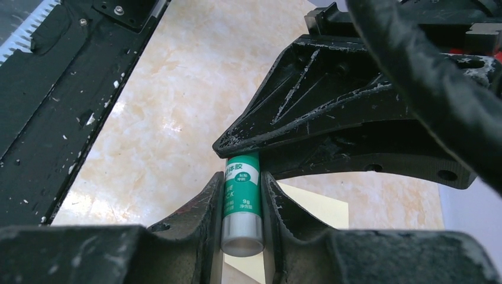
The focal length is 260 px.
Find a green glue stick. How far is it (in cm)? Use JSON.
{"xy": [241, 189], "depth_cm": 12.3}
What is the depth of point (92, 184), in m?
0.30
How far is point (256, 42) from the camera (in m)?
0.51
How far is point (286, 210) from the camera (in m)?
0.09
